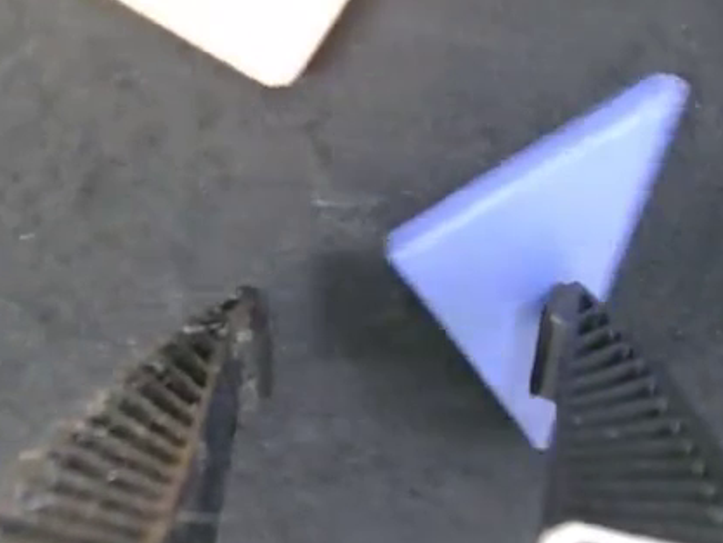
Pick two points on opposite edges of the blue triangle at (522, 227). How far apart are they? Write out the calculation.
Real size ≈ 2.9 cm
Edge pixels: (448, 198), (617, 266)
Size in the image = sqrt((617 - 448)^2 + (266 - 198)^2) = 182 px
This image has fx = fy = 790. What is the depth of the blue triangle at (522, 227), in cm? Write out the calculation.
Distance = focal length * real size / size in the image = 790 * 2.9 / 182 = 12.6 cm
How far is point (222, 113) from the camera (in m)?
0.120
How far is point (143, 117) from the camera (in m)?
0.121
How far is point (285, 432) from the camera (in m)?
0.146
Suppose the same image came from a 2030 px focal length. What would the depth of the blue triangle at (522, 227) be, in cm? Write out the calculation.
Distance = focal length * real size / size in the image = 2030 * 2.9 / 182 = 32.3 cm
